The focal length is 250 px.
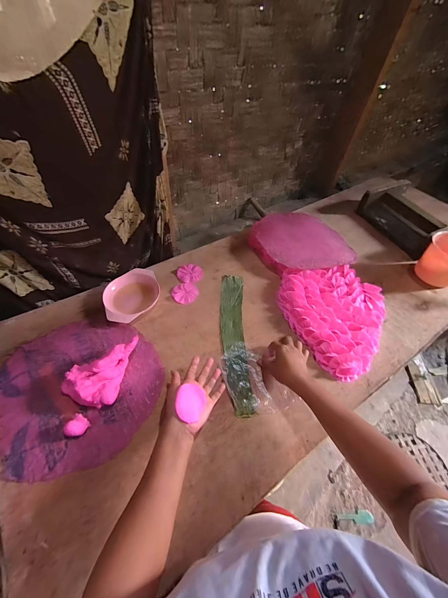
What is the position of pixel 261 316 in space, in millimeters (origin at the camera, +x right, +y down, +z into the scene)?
(104, 49, 703)

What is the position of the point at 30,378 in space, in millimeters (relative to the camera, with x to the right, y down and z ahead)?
(-421, 173, 545)

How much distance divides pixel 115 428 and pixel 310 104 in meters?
1.21

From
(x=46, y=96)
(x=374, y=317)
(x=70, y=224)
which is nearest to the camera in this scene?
(x=46, y=96)

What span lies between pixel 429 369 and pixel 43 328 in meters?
2.10

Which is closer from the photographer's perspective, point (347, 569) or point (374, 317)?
point (347, 569)

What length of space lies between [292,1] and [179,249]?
2.514 feet

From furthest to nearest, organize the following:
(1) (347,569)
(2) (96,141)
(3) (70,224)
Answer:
(3) (70,224), (2) (96,141), (1) (347,569)

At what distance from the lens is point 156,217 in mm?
720

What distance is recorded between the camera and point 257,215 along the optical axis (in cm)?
115.6

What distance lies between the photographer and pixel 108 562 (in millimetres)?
298

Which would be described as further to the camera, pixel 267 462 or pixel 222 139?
pixel 222 139

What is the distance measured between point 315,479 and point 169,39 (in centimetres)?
174.1

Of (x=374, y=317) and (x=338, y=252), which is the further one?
(x=338, y=252)

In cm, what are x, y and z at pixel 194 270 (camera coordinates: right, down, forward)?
(-9.3, -8.9, 79.3)

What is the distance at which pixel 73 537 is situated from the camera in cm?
39.3

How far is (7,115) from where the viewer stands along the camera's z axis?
0.42 metres

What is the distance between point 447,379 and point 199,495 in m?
1.92

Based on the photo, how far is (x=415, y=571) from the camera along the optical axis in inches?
8.34

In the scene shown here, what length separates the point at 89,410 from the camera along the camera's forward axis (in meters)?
0.52

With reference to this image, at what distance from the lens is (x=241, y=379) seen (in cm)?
57.7

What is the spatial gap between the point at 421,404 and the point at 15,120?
2101 millimetres

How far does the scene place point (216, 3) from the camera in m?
0.59
